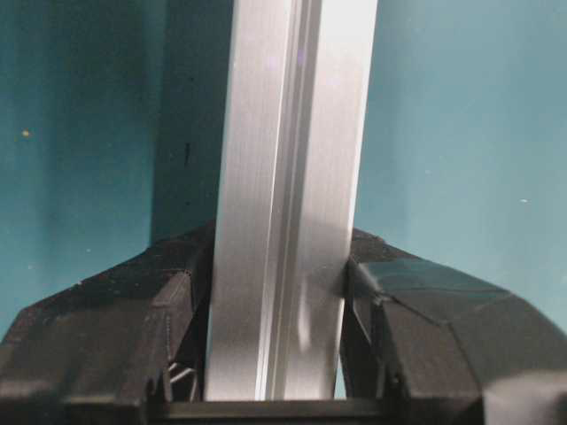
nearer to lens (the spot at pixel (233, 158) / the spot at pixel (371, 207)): The spot at pixel (233, 158)
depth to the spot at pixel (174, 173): 6.9 in
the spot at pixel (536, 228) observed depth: 7.5 in
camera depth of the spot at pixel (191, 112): 6.8 in
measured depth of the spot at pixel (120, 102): 6.7 in
